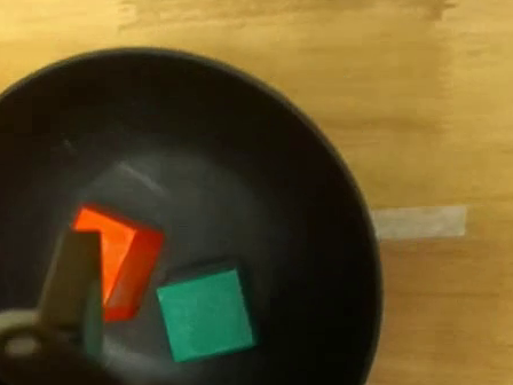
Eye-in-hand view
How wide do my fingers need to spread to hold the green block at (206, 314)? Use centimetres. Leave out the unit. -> 3.4
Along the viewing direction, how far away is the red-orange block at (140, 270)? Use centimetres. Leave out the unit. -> 34.9
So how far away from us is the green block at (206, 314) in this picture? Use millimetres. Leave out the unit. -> 337
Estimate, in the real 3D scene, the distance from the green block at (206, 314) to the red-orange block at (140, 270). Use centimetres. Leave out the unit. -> 3.4
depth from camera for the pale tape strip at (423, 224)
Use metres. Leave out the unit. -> 0.345
